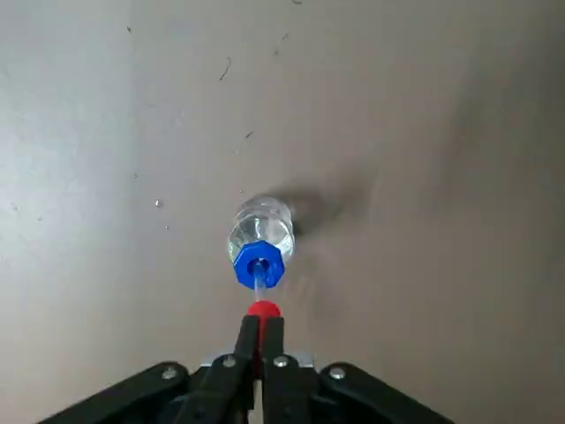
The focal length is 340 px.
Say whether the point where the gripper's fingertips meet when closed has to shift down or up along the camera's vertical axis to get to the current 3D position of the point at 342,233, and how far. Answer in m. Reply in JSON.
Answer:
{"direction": "up", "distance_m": 0.034}

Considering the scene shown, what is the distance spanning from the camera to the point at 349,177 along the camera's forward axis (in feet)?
1.10

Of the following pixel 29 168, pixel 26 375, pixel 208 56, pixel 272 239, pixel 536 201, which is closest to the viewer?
pixel 272 239

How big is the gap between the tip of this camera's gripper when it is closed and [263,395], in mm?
66

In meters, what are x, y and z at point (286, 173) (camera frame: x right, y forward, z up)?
(0.003, 0.331, 0.039)

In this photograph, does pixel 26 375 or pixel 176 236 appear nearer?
pixel 176 236

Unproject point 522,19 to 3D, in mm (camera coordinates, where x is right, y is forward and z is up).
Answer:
(208, 297, 169)

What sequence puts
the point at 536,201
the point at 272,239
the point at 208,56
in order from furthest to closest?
the point at 536,201
the point at 208,56
the point at 272,239

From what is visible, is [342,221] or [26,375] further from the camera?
[26,375]

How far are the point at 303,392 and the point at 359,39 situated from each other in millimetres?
293

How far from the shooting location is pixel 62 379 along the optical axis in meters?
0.40

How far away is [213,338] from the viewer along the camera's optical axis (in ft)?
1.27

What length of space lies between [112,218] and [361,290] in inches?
10.63

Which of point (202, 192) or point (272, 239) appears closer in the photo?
point (272, 239)

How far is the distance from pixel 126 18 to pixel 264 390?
31.2 centimetres

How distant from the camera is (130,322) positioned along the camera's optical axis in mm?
376

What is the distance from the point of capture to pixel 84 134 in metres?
0.31

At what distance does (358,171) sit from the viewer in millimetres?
333

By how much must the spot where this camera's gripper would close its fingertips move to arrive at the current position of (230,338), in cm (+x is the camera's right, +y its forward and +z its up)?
(-5.2, 23.2, -8.8)

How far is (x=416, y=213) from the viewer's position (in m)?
0.35

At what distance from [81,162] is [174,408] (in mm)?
302

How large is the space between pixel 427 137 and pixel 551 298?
0.811 ft

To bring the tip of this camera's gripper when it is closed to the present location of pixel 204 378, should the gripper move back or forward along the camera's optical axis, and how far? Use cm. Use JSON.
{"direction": "back", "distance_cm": 5.3}

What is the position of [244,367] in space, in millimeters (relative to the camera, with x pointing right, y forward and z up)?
(-13, 111, -50)

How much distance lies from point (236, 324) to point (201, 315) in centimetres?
3.9

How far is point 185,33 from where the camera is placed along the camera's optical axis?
11.40 inches

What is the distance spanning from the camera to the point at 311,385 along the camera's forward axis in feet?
0.34
